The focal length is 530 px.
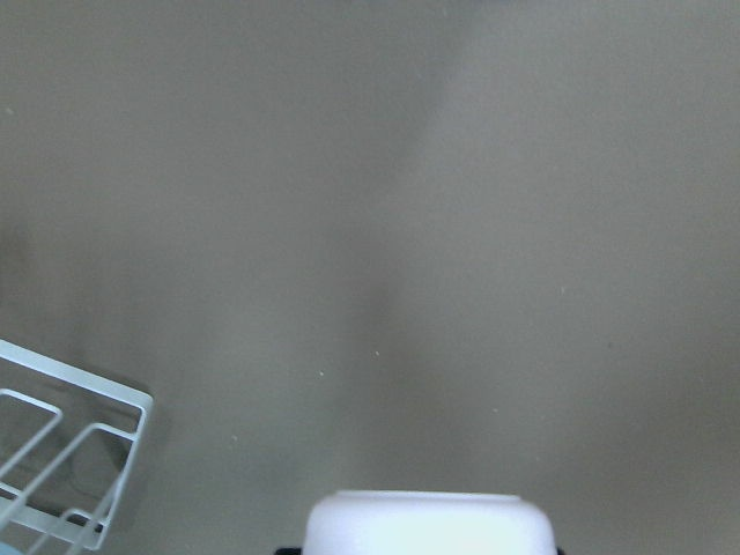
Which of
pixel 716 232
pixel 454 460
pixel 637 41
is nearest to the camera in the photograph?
pixel 637 41

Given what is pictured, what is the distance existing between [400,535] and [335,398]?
0.233 m

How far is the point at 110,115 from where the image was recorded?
11.93 inches

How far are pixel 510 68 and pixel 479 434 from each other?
0.765 feet

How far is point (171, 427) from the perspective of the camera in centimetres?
36.8

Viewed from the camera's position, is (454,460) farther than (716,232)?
Yes

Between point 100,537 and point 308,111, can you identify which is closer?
point 308,111

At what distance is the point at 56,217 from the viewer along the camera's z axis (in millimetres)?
322

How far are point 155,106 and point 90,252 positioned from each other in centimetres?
10.0

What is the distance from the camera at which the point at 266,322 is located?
0.342 metres

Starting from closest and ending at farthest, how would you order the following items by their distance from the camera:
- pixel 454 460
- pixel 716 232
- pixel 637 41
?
1. pixel 637 41
2. pixel 716 232
3. pixel 454 460

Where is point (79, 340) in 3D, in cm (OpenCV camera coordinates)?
(-19.0, 4.2, 34.8)

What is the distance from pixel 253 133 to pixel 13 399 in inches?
9.78

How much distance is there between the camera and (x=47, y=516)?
39.1 centimetres

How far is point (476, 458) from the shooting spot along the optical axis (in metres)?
0.371

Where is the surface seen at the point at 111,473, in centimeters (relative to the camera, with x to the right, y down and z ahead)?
(-18.6, 14.1, 38.1)

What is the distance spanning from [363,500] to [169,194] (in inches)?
9.54

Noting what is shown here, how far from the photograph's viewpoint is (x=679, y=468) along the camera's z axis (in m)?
0.371

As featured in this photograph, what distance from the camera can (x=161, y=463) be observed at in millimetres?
378

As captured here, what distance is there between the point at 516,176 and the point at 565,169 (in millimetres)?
28

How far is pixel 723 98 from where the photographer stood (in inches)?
11.58

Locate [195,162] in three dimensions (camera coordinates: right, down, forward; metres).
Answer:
(-0.102, -0.066, 0.311)

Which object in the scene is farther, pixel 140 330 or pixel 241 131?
pixel 140 330
